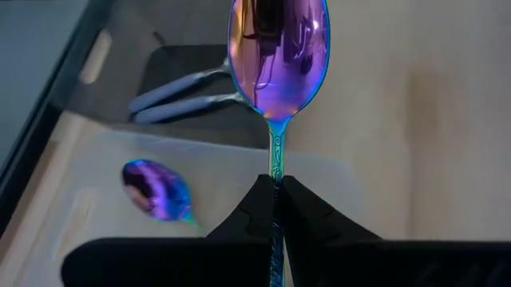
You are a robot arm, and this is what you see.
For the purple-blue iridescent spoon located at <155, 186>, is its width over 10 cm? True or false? False
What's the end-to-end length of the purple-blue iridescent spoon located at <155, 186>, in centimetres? 7 cm.
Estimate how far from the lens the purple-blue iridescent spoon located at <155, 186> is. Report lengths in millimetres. I'd estimate 210 mm.
